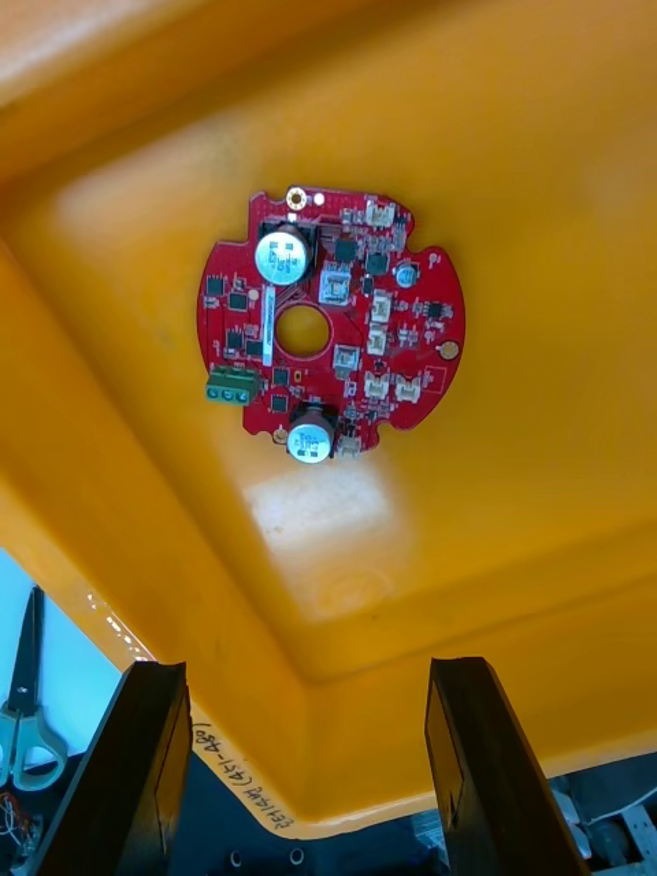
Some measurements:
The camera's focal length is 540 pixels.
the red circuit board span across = 9.0 cm
